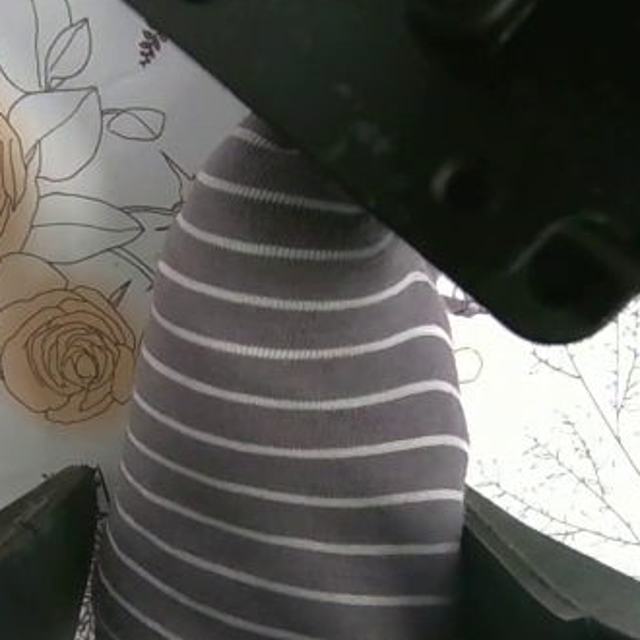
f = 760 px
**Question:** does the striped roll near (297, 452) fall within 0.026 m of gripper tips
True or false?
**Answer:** False

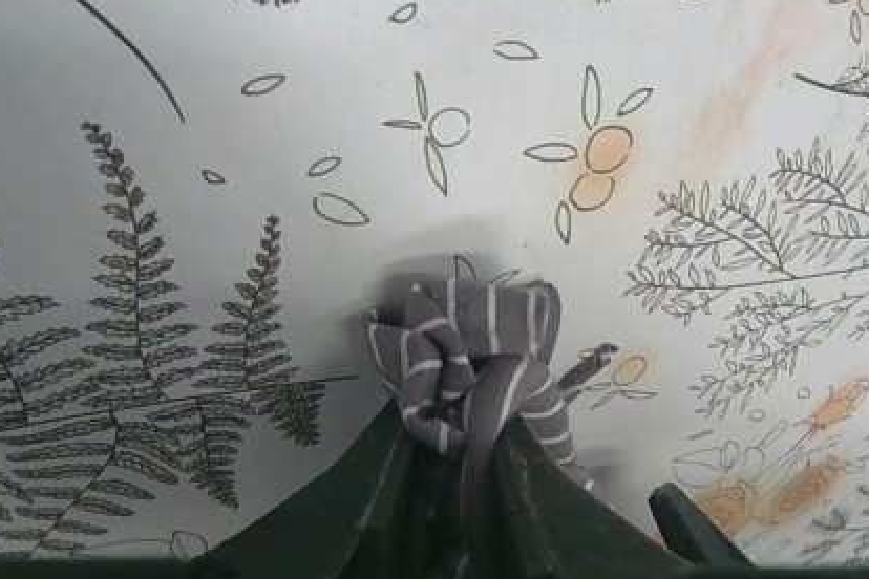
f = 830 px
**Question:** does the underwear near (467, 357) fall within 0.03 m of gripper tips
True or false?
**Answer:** True

